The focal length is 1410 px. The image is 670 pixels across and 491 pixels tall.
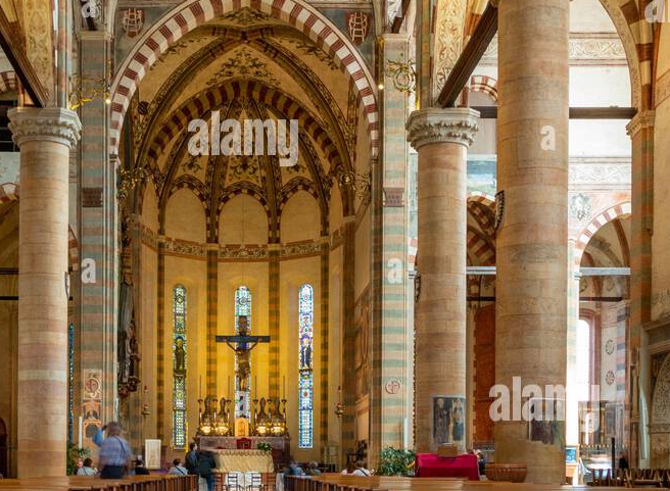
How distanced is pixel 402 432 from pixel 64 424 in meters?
9.37

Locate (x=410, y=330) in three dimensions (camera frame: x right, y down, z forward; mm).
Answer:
(1503, 1703, 28724)

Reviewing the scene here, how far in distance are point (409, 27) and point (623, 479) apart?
37.6ft

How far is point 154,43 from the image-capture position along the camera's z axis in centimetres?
3000

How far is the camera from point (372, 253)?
30258mm

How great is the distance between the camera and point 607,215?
29662 millimetres

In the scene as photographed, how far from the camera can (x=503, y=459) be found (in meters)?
14.4

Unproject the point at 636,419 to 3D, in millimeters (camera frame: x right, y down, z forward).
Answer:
(5346, 3074, 25663)

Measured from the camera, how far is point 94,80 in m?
29.3

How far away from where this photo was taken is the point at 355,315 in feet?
124

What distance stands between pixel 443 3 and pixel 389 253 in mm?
9049

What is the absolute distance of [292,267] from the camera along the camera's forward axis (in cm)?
4448

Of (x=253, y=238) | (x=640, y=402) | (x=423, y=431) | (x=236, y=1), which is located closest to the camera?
(x=423, y=431)

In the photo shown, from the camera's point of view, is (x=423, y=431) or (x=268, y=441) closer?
(x=423, y=431)

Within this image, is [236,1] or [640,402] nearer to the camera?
[640,402]

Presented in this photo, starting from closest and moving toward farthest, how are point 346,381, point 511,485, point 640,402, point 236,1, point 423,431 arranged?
point 511,485
point 423,431
point 640,402
point 236,1
point 346,381

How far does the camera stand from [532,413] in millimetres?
14025

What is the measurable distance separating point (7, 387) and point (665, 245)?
2082cm

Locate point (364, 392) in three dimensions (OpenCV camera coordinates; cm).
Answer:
(69, 354, 3439)

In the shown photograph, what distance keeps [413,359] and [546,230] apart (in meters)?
16.1

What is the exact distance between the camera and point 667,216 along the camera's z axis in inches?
981

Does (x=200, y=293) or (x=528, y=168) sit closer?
(x=528, y=168)

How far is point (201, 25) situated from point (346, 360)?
36.9ft
